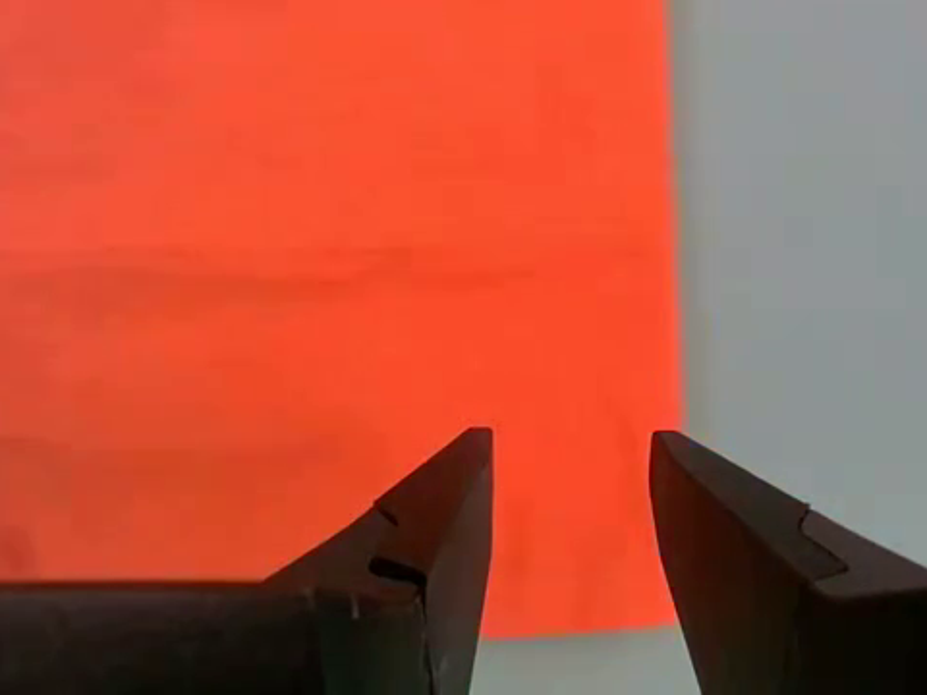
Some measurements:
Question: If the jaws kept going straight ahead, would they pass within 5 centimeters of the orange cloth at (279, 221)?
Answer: No

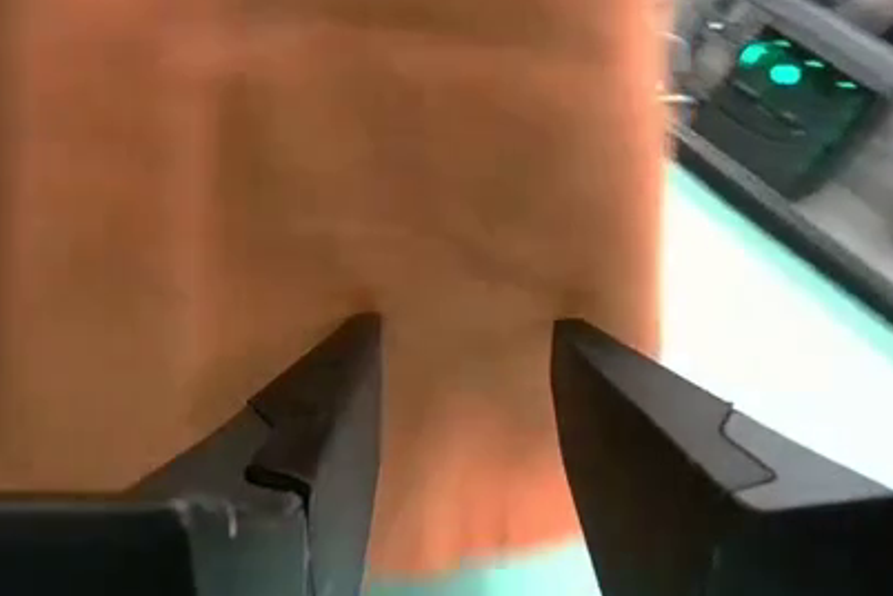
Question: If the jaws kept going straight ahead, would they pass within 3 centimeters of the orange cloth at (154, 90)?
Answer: No

